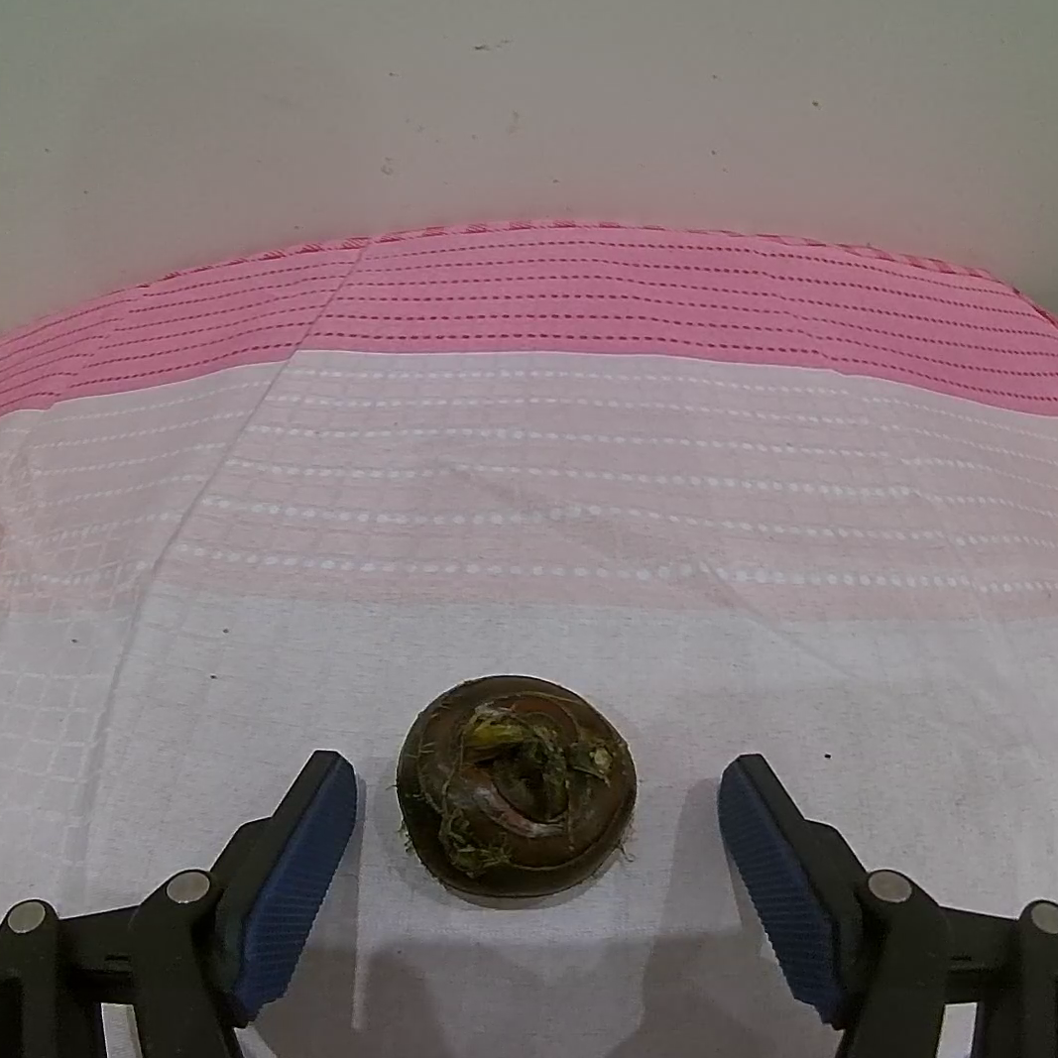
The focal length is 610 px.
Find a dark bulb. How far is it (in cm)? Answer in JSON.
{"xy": [518, 811], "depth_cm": 9.4}
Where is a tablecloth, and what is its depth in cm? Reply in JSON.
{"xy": [640, 489], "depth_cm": 17.4}
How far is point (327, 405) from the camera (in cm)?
20.3
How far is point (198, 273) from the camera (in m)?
0.30
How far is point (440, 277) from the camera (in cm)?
27.0
